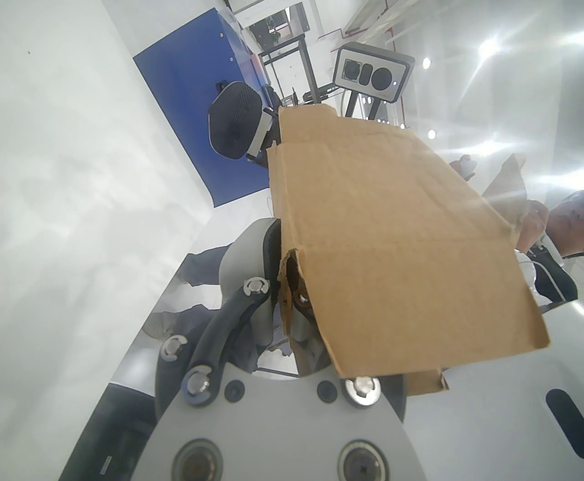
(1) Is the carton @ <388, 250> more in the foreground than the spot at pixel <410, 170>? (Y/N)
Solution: Y
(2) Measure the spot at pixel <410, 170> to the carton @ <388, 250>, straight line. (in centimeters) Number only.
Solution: 5.1
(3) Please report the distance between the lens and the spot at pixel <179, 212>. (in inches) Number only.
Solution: 16.6
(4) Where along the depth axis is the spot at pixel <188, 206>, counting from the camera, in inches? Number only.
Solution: 17.9
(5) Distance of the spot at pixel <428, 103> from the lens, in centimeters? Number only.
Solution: 541.9
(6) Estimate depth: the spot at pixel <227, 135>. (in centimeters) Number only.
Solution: 18.1
